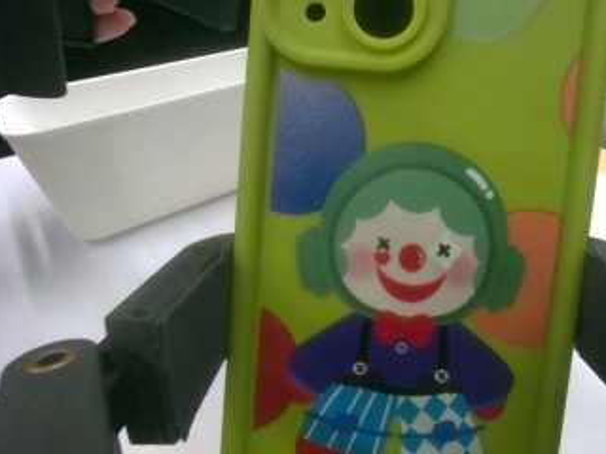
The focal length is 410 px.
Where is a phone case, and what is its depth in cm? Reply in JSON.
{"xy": [423, 110], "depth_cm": 7.6}
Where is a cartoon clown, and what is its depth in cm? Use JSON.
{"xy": [406, 250], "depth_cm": 7.8}
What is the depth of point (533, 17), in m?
0.07
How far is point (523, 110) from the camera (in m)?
0.07
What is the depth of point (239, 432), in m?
0.08
